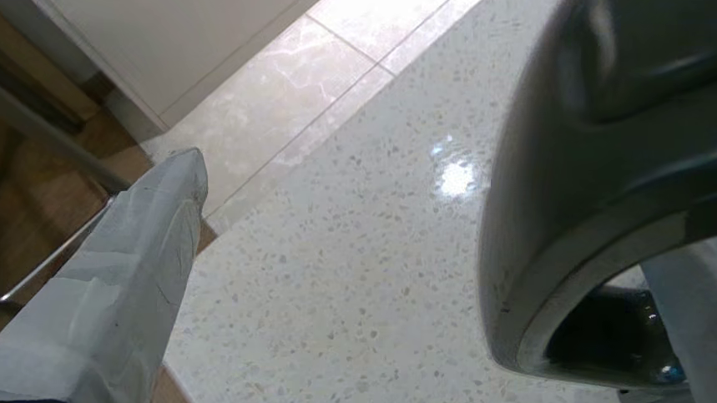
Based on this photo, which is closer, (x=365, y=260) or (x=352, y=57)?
(x=365, y=260)

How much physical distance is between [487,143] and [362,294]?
0.345ft

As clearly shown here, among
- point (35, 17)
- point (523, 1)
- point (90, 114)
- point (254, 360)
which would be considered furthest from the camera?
point (90, 114)

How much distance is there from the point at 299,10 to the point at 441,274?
1439 millimetres

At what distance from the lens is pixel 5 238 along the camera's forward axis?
151.8cm

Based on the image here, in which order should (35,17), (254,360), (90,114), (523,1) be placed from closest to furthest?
(254,360) → (523,1) → (35,17) → (90,114)

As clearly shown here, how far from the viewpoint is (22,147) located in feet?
5.453

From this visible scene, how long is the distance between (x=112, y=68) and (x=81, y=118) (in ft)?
1.276

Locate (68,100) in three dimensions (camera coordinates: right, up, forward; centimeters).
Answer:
(-84.8, 29.6, 155.7)

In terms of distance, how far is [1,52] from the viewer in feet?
4.436

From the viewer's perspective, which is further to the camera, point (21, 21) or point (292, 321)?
point (21, 21)

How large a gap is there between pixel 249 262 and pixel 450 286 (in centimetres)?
10.8

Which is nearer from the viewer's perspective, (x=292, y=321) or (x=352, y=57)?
(x=292, y=321)

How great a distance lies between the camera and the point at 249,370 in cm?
26.9

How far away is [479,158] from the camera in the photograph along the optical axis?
0.290 metres

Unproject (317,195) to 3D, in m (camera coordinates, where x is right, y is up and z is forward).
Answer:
(-0.023, 0.004, 0.301)

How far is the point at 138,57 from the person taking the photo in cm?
133.5

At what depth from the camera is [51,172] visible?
1.586 m

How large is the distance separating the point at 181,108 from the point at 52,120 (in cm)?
39.0

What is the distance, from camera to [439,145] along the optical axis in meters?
0.298

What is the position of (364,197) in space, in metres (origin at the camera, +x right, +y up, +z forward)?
(0.003, 0.003, 0.295)

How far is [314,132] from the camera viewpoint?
141.1 centimetres

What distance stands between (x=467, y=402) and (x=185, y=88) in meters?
1.418
